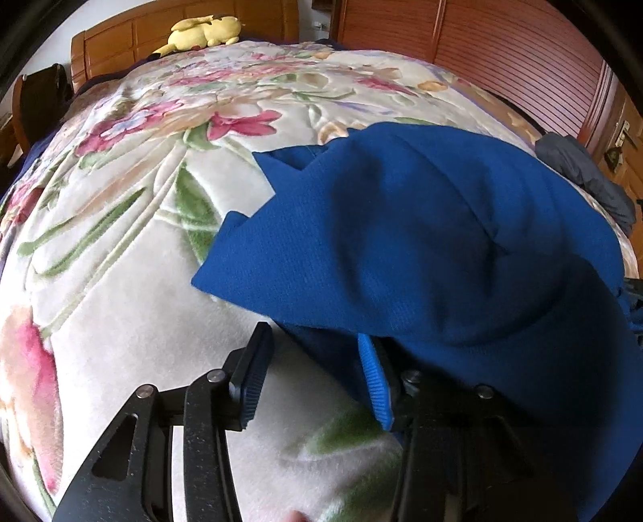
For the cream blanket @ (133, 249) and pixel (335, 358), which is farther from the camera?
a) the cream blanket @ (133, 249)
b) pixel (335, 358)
a
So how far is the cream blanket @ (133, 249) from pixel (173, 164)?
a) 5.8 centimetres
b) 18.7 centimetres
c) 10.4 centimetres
c
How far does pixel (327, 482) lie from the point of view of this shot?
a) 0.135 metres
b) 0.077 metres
b
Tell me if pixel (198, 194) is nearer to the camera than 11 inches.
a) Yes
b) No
a
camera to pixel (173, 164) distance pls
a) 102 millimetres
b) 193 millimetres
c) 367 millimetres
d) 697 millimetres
b
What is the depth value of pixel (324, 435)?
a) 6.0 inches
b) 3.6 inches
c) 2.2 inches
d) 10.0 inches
b
